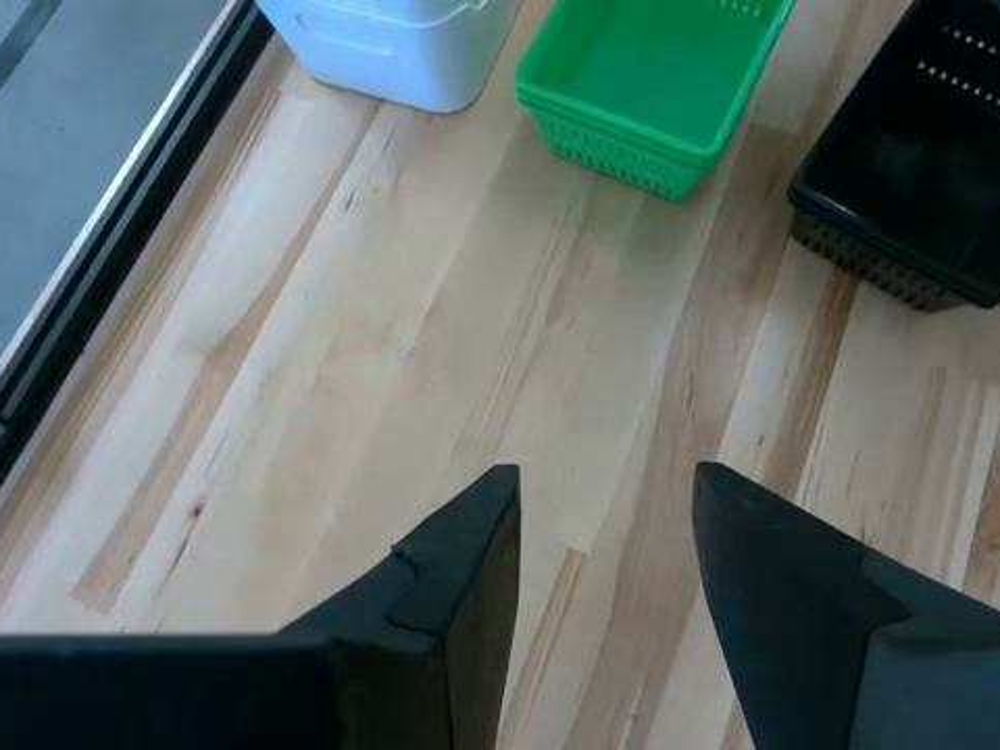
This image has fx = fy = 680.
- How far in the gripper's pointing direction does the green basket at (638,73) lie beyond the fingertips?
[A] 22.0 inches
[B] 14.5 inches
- B
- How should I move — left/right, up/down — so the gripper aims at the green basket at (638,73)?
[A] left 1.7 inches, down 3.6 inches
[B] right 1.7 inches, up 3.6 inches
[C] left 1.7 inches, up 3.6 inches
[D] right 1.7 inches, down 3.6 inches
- B
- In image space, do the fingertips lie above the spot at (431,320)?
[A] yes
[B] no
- B
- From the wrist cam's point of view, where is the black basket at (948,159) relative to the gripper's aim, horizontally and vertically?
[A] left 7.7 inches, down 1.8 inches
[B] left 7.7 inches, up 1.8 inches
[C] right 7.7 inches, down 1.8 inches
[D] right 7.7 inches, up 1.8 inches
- D
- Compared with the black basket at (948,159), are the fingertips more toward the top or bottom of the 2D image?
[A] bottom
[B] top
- A
